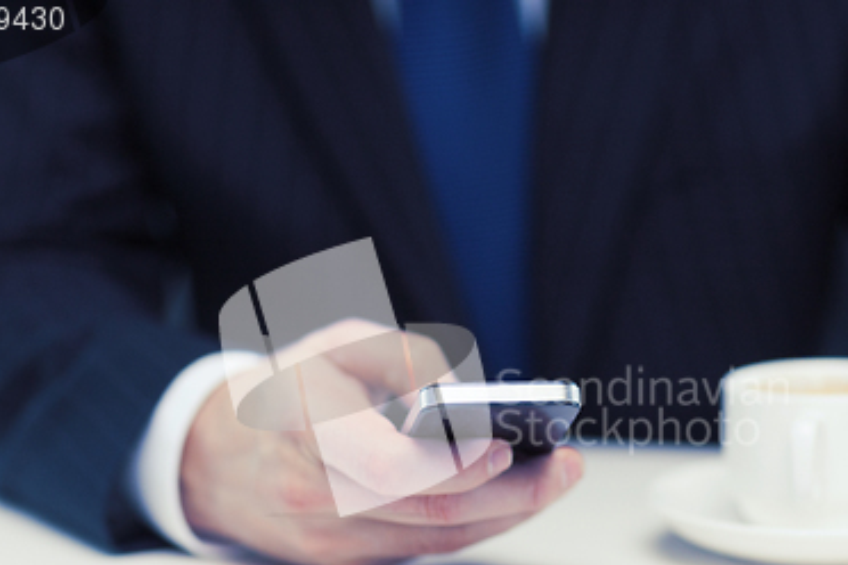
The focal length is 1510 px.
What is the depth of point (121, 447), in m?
0.689
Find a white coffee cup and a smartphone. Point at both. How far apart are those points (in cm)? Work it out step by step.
White coffee cup: at (826, 440), depth ≈ 63.3 cm
Smartphone: at (495, 413), depth ≈ 53.4 cm
Gap in the image plane ≈ 13.9 cm
Depth gap = 63.3 - 53.4 = 9.9 cm
Straight-line distance = √(gap in the image plane² + depth gap²) = √(13.9² + 9.9²) = 17.1 cm
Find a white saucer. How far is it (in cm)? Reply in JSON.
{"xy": [783, 545], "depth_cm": 62.1}
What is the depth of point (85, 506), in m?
0.689
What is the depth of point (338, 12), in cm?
90.1
